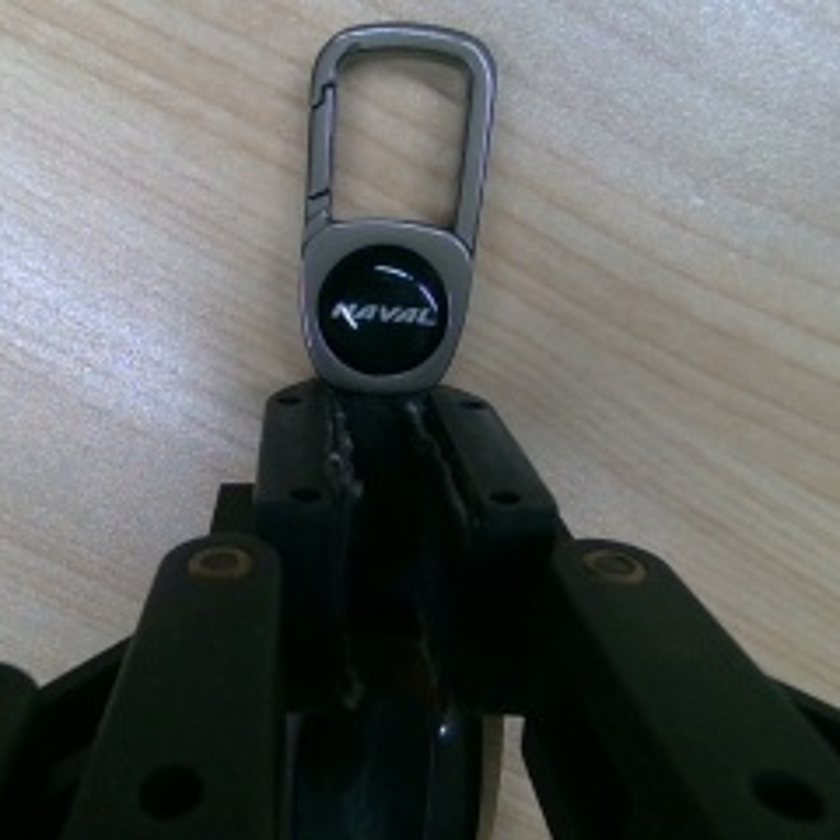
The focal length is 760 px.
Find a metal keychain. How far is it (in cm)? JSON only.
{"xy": [386, 267], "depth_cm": 8.1}
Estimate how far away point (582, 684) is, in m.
0.06
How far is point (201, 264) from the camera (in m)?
0.10
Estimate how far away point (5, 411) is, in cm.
10.8
